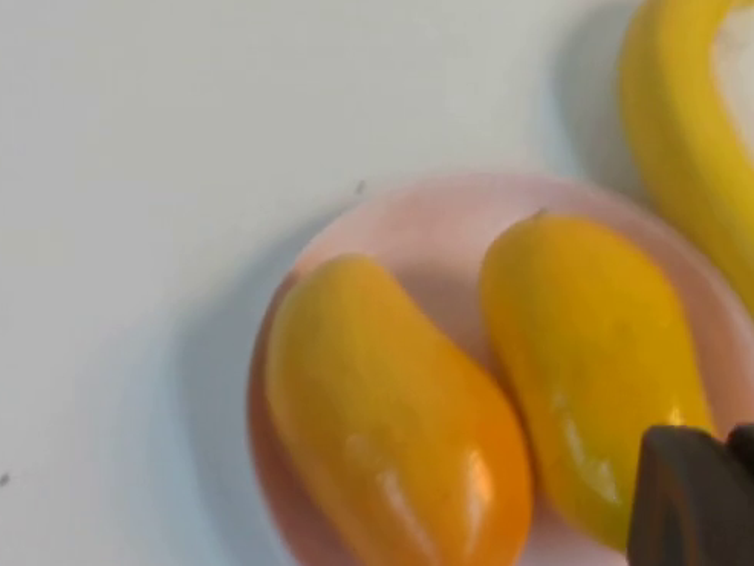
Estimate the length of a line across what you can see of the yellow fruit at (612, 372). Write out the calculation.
Real size ≈ 5.8 cm
Opposite edges: (518, 406), (692, 344)
Apparent size = √((692 − 518)² + (406 − 344)²) = 185 px
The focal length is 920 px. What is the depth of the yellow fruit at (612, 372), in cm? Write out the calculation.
Depth = focal length × real size ÷ apparent size = 920 × 5.8 ÷ 185 = 28.8 cm
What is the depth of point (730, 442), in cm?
10.8
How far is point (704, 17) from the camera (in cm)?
38.4
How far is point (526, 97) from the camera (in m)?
0.398
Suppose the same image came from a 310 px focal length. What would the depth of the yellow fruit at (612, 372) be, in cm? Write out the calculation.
Depth = focal length × real size ÷ apparent size = 310 × 5.8 ÷ 185 = 9.7 cm
